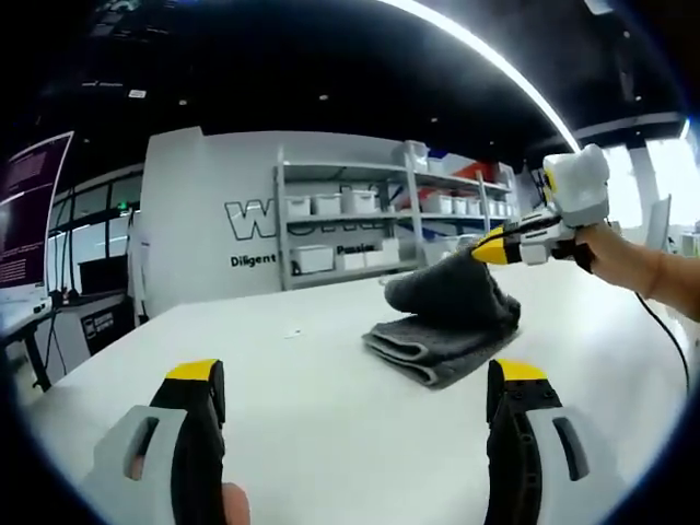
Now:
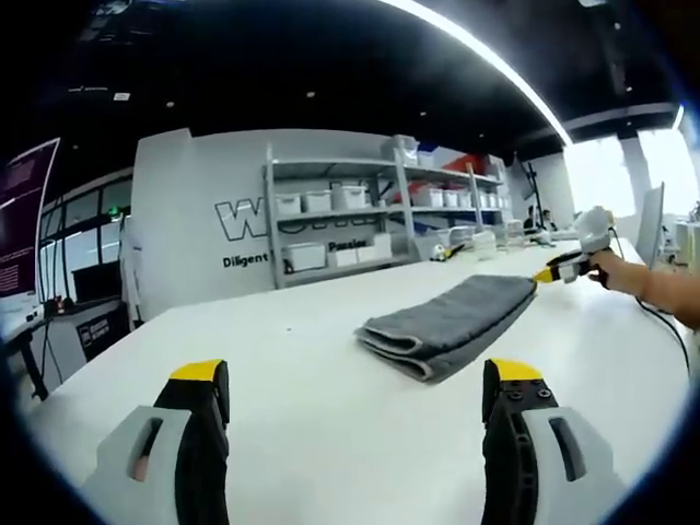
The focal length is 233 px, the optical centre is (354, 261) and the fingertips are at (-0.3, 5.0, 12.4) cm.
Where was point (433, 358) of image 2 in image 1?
[439, 365]
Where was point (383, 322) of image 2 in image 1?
[390, 328]
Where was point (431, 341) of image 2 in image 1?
[436, 349]
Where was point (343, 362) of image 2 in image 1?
[349, 365]
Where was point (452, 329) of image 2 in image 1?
[457, 337]
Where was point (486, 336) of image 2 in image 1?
[490, 345]
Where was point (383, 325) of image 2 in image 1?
[390, 331]
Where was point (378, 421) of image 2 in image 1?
[384, 423]
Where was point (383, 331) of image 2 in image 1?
[390, 337]
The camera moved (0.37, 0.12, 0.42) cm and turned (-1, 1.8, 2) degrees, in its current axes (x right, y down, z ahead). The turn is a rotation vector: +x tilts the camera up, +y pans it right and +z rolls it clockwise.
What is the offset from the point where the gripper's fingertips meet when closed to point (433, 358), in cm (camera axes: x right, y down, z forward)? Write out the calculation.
Same point in image 1: (439, 365)
Lens distortion: too large to triangulate
Estimated depth ≈ 21.6 cm
Right of the camera ≈ 8.2 cm
Down from the camera ≈ 10.0 cm
Offset = (right, down, depth) - fingertips = (8.2, 10.0, 21.6) - (-0.3, 5.0, 12.4) = (8.5, 5.0, 9.2) cm
Would the fingertips close on that exact spot? no
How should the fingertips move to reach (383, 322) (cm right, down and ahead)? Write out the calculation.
Same point in image 1: (390, 328)
Lens distortion: small
With the camera's turn undone = (390, 328) rotated by (1, -1.8, -2) degrees = (385, 322)
Disparity in x = 385 - 383 = 2 px, too small to triangulate
Estimated depth ≈ 33.2 cm
Right of the camera ≈ 4.3 cm
Down from the camera ≈ 8.8 cm
Offset = (right, down, depth) - fingertips = (4.3, 8.8, 33.2) - (-0.3, 5.0, 12.4) = (4.6, 3.8, 20.8) cm
Would the fingertips close on that exact spot? no
